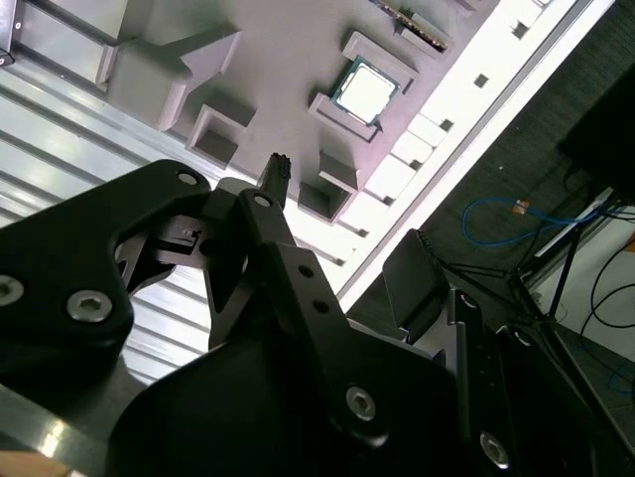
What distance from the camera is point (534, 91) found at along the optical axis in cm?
29.8

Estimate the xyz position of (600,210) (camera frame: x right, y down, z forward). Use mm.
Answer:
(747, -68, 1020)

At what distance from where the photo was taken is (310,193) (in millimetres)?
330

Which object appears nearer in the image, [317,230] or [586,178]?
[317,230]

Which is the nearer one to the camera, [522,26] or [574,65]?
[522,26]

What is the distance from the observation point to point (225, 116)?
270mm

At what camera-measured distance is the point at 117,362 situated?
0.066 metres

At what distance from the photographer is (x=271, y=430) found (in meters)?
0.061

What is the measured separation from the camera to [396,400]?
7.5 centimetres

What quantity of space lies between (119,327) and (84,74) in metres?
0.315

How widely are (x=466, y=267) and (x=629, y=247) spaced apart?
0.488 m

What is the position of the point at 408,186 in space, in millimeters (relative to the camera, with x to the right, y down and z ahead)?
(80, -44, 344)

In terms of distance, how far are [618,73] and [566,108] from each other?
5.72 inches

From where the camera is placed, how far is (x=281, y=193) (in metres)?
0.127

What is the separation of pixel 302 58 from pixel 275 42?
0.022m

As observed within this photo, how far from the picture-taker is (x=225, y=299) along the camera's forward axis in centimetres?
10.7

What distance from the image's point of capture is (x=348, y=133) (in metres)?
0.301

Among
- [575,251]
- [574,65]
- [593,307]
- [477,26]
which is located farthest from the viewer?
[593,307]

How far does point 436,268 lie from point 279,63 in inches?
8.59

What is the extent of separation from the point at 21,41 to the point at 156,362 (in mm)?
355

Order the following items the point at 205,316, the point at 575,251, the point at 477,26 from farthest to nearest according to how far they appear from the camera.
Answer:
the point at 575,251 > the point at 205,316 > the point at 477,26

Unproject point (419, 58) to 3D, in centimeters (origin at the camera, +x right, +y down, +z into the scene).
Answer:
(7.4, -12.8, 28.1)

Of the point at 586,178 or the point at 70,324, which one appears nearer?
the point at 70,324
